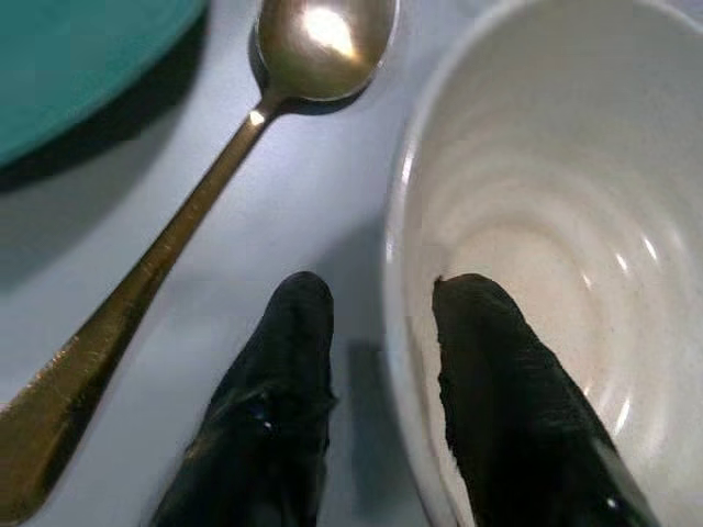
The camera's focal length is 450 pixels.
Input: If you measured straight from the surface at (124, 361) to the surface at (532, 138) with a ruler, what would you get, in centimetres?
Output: 12.6 cm
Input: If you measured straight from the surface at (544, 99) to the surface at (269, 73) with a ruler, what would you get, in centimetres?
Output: 7.9 cm
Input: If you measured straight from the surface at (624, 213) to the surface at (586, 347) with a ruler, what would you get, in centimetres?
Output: 4.7 cm
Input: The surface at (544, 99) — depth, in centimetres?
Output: 12.3 cm
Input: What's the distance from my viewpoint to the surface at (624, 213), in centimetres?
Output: 14.7 cm
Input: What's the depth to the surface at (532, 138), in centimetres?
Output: 13.1 cm
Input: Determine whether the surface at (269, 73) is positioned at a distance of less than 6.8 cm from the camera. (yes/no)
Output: No
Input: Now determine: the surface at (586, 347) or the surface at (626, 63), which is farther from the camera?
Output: The surface at (586, 347)
